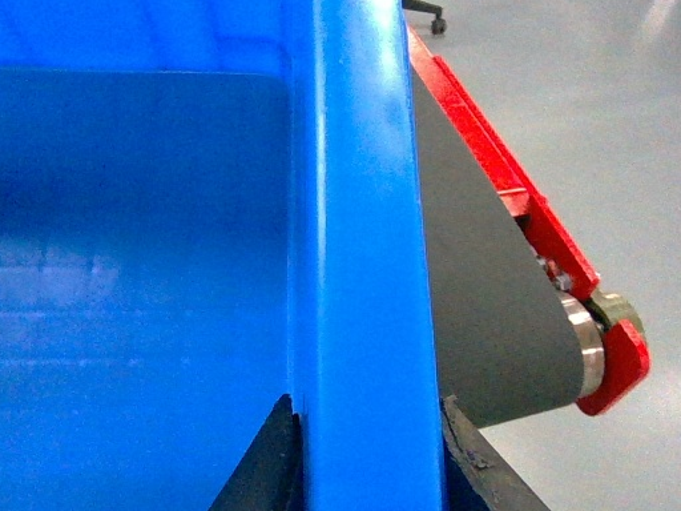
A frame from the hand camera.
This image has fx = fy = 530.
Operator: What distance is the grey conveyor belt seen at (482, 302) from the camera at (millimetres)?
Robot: Approximately 405 mm.
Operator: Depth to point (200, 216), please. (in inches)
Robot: 9.7 in from the camera.
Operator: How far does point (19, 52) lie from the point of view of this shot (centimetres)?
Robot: I'd estimate 25.4 cm.
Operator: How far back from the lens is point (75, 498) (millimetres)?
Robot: 197 mm or so.
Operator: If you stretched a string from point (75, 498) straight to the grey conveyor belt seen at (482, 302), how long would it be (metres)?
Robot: 0.301 m or so.
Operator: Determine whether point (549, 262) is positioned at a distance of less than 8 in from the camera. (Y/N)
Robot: N
